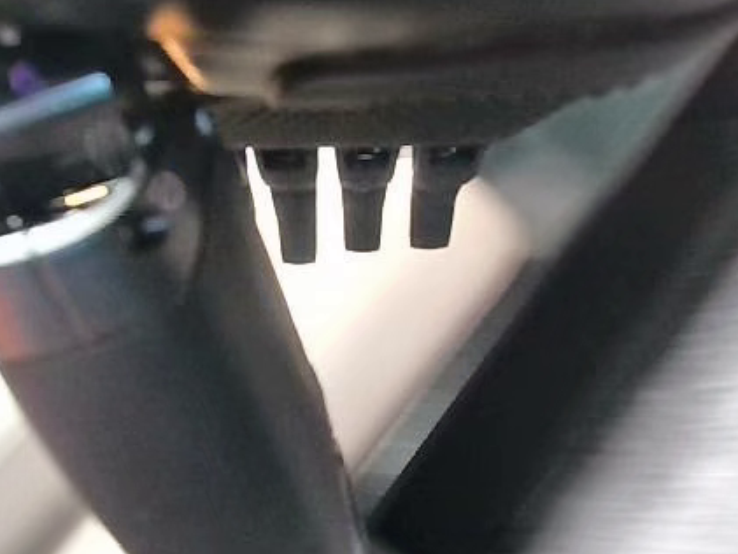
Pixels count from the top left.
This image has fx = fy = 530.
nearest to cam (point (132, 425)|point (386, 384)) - point (132, 425)
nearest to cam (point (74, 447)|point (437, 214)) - point (74, 447)
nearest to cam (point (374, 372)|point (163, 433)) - point (163, 433)
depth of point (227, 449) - 6.9 centimeters
